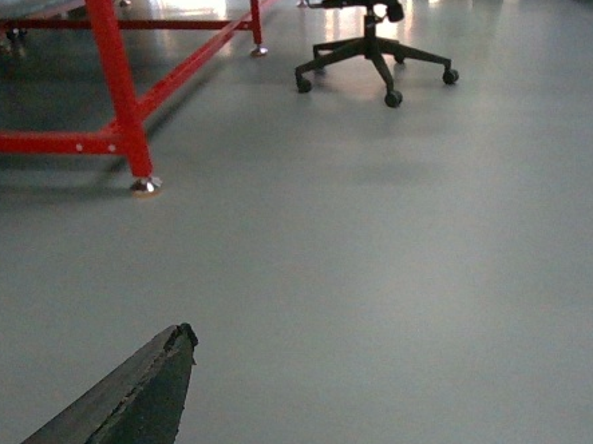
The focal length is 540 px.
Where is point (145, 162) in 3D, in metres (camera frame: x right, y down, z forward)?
(-0.372, -0.148, 1.386)

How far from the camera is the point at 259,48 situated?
2543 millimetres

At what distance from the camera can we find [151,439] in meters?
0.090

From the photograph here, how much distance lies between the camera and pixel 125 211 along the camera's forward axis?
1.338 meters

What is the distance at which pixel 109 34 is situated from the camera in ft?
3.938

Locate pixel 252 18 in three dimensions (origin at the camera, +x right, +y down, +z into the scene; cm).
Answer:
(-19.8, -93.1, 248.3)

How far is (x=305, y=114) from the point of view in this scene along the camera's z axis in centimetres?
185.5

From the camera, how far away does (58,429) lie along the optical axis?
0.255ft

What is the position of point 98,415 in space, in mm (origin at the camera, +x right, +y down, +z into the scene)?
(-28, 27, 79)

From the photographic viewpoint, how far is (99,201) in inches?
54.83

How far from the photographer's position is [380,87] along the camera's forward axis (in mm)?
2077

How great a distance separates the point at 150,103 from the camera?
62.87 inches
